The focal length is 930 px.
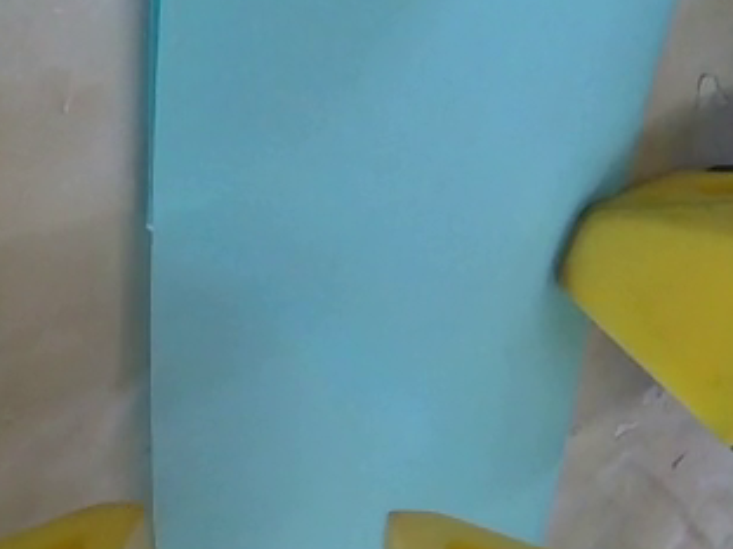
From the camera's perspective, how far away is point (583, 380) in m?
0.188

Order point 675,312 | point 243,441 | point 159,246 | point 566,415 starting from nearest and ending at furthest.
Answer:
point 159,246
point 243,441
point 675,312
point 566,415

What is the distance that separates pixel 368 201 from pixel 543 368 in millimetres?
69

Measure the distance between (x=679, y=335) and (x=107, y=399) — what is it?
0.292 feet

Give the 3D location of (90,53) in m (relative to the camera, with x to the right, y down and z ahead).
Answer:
(-0.025, -0.020, 0.080)

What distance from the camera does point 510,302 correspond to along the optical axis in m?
0.153

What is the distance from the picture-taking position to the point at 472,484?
0.170 metres

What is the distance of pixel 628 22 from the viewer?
14.5 centimetres

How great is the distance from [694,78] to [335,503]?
0.323 feet

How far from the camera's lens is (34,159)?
0.262ft

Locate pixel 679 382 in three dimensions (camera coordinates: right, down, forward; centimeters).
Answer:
(4.7, 1.6, 14.7)

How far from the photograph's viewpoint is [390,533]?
91mm

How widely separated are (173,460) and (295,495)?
0.027 meters

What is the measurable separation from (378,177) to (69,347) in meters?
0.044

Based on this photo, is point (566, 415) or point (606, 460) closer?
point (566, 415)

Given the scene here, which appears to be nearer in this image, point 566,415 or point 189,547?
point 189,547

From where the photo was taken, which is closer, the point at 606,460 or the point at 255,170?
the point at 255,170

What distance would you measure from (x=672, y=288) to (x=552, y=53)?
4.1cm

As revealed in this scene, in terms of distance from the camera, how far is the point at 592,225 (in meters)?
0.155

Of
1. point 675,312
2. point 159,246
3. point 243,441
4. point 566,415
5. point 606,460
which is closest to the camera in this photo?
point 159,246

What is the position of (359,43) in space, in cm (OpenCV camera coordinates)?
(-0.1, -2.6, 10.4)

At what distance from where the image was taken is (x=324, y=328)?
4.74 inches

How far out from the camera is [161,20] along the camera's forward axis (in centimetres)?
8.4
